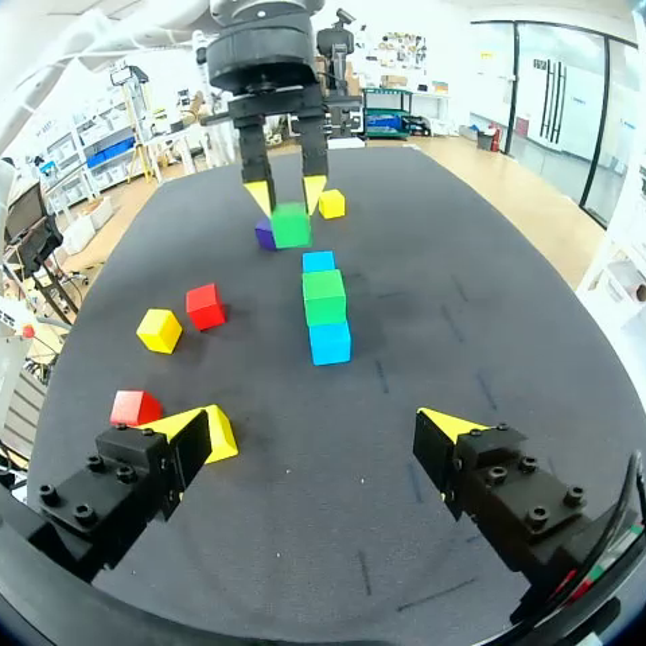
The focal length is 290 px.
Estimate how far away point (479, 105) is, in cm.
326.7
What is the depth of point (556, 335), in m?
0.23
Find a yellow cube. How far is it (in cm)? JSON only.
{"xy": [159, 330], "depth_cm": 22.9}
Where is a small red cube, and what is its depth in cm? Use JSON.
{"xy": [203, 308], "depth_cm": 24.8}
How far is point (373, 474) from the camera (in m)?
0.17
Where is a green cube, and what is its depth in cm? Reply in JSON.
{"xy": [323, 292], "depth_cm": 20.4}
